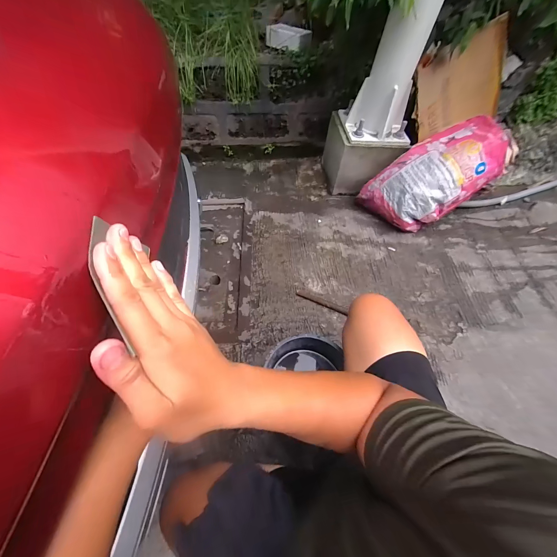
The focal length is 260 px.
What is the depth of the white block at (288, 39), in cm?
128.5
